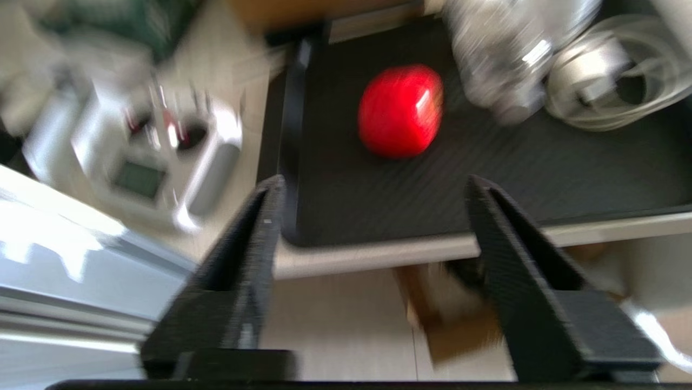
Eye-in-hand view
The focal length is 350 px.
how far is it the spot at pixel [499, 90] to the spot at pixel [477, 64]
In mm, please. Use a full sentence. The actual distance between the spot at pixel [499, 90] and the spot at pixel [477, 64] is close to 35 mm.
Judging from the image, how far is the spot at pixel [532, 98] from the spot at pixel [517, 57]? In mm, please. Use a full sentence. Measured point to point, the spot at pixel [532, 98] and the spot at pixel [517, 57] are 46 mm apart.
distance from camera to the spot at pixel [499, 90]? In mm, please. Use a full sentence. The camera's distance to the spot at pixel [499, 90] comes out to 346 mm.
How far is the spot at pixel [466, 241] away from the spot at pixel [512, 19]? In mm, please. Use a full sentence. From the spot at pixel [466, 241] to the spot at pixel [512, 19] it is 210 mm.
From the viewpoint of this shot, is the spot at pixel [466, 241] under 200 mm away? no
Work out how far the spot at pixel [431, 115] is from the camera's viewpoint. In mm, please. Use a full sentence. Measured from the camera, the spot at pixel [431, 115] is 329 mm away.
